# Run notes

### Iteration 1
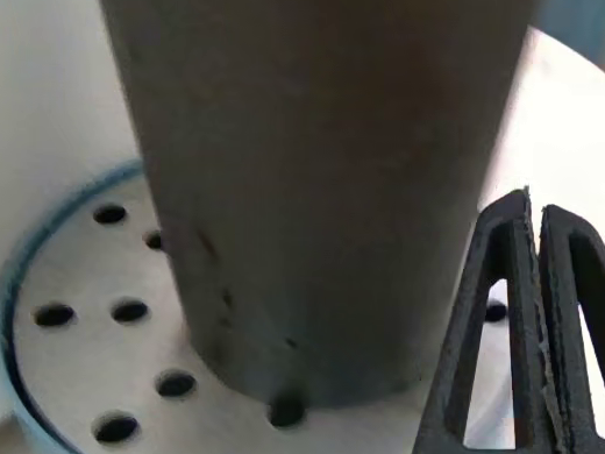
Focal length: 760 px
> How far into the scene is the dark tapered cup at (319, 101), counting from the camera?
11.8 centimetres
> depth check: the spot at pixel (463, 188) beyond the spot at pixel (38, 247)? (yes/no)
no

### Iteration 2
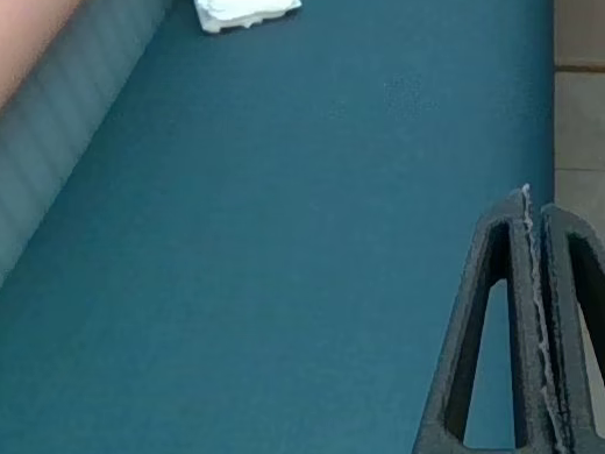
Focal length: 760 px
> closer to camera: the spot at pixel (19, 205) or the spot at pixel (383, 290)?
the spot at pixel (383, 290)
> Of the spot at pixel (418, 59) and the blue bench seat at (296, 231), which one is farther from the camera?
the spot at pixel (418, 59)
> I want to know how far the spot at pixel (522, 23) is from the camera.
96.1 centimetres
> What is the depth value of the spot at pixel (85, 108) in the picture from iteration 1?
20.0 centimetres
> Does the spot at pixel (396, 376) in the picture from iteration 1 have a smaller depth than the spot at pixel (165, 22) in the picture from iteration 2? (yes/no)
yes
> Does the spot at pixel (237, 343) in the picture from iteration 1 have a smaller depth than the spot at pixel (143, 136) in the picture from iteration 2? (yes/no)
yes
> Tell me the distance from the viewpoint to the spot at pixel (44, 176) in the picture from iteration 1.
19.8 centimetres
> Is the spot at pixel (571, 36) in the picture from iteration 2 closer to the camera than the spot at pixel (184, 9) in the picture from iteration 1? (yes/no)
no
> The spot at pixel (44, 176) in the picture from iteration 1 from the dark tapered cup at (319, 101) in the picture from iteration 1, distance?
10.3 centimetres
